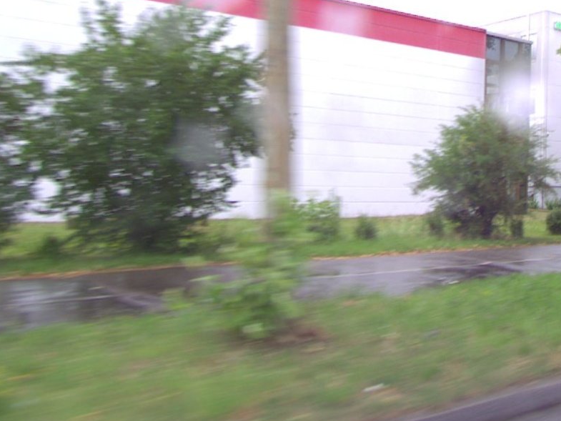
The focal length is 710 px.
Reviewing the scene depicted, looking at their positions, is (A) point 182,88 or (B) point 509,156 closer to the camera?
(A) point 182,88

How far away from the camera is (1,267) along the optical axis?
451 inches

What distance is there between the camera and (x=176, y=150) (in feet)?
38.7

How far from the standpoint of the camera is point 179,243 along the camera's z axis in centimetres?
1371

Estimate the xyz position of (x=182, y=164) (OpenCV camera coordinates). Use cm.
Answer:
(-168, -80, 1308)

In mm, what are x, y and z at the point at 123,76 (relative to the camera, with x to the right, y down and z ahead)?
(-2561, -2174, 12478)

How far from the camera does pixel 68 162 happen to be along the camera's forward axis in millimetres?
12173

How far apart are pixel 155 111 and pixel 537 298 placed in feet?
22.4

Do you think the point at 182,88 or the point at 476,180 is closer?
the point at 182,88

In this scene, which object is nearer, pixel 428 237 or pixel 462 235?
pixel 428 237

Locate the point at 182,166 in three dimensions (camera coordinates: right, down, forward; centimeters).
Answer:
(-168, -75, 1309)

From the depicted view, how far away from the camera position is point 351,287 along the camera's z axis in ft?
29.9

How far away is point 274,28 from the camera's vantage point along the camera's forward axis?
6.13 metres

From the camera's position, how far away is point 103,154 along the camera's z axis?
40.6 feet

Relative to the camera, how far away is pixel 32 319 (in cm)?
818

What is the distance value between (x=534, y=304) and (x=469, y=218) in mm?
10438

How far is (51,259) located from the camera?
12216 millimetres

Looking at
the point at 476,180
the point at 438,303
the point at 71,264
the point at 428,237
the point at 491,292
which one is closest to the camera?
the point at 438,303

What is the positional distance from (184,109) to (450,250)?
21.2ft

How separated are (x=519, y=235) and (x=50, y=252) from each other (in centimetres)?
1274

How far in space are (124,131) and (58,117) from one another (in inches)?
40.0

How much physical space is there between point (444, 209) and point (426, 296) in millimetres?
10009

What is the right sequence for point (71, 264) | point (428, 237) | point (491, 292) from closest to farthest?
point (491, 292) < point (71, 264) < point (428, 237)
